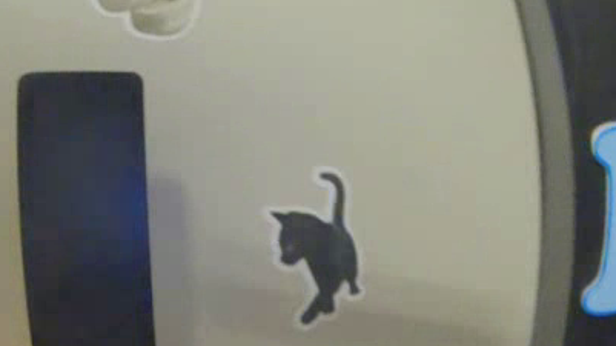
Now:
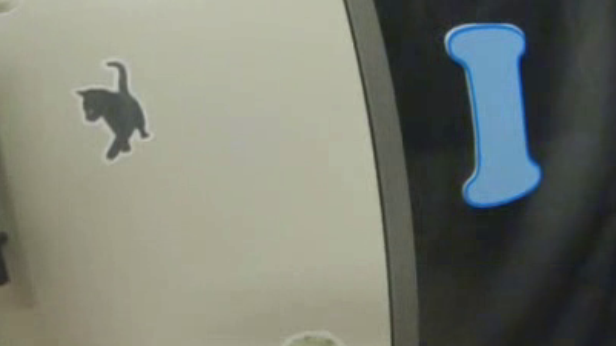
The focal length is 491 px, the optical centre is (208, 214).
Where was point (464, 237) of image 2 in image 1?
[577, 344]
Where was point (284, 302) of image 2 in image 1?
out of view
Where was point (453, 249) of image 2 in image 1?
out of view
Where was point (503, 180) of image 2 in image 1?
out of view
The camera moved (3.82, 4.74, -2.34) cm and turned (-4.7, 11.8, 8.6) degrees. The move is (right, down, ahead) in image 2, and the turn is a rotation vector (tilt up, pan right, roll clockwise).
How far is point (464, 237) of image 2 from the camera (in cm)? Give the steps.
In image 1: (577, 344)
Lens distortion: too large to triangulate
Depth ≈ 63.1 cm
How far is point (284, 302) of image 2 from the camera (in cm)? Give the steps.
In image 1: out of view, so can't triangulate
Depth ≈ 26.6 cm
